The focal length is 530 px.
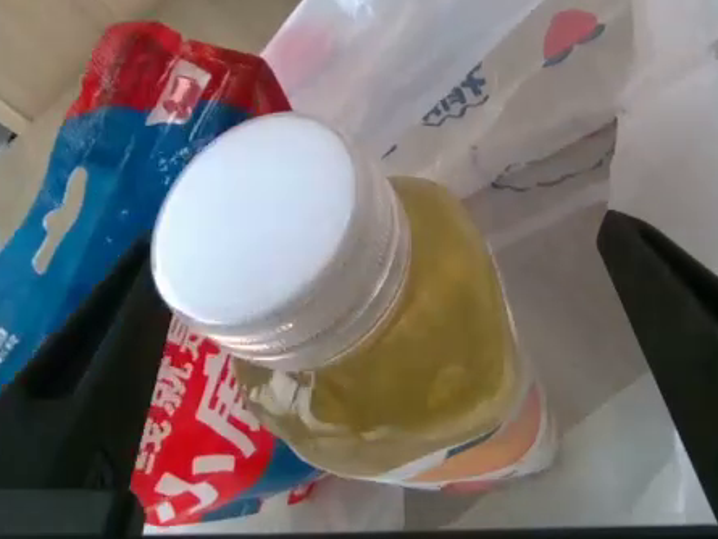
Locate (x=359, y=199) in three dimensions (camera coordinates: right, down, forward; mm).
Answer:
(0, -11, 81)

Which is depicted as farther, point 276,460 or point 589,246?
point 589,246

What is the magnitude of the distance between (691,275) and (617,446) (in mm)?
124

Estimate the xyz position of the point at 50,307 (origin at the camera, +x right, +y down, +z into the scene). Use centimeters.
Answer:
(-7.5, 0.9, 12.6)

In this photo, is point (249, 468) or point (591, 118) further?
point (591, 118)

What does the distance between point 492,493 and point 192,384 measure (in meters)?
0.126

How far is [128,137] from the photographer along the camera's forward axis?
14.2cm

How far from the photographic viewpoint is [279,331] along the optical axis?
0.082 m

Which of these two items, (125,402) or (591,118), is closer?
(125,402)

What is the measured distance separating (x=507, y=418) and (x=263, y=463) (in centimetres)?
9.1

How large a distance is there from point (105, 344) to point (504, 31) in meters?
0.159

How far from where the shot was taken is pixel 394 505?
8.73 inches

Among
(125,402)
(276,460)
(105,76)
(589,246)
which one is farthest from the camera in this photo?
(589,246)

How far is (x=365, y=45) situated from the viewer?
172mm

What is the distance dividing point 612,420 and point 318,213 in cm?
17.0

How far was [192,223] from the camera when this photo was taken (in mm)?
86

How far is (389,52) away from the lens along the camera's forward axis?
0.172 metres

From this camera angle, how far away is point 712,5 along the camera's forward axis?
0.159 metres

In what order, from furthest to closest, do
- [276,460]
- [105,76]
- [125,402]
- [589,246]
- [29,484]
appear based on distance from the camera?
[589,246], [276,460], [105,76], [125,402], [29,484]

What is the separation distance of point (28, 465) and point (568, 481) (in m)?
0.185

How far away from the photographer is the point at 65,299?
127 mm

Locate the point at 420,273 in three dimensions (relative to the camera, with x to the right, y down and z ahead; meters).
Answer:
(0.012, 0.001, 0.100)

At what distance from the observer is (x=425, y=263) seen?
0.333ft
